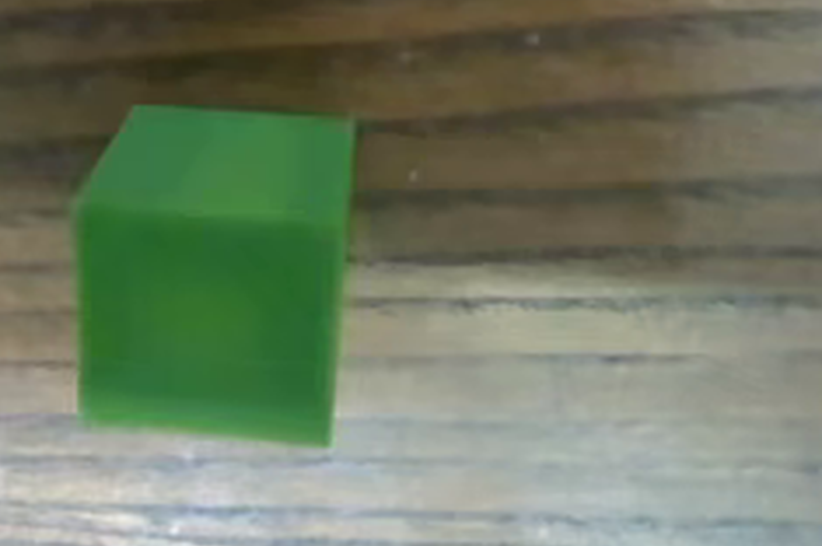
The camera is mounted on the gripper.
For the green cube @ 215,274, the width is 2.5 centimeters.
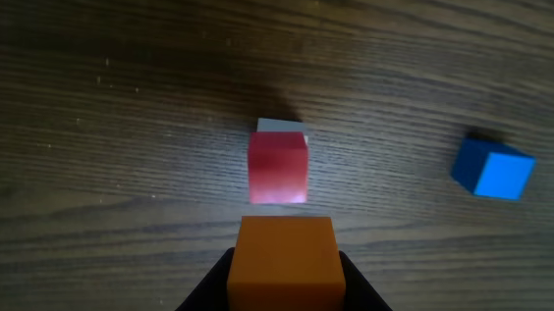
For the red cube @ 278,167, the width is 2.5 centimeters.
